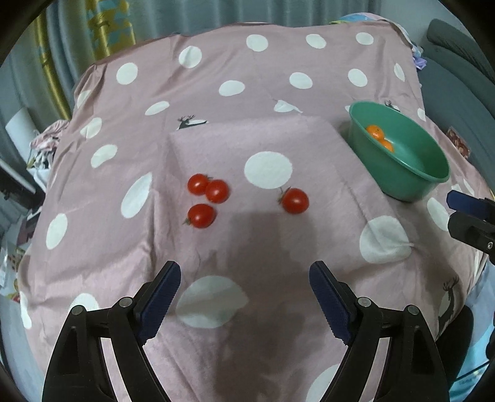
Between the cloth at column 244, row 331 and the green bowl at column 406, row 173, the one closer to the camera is the cloth.
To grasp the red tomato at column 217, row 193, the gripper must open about 2.9 cm.
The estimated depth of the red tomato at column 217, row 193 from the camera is 22.2 cm.
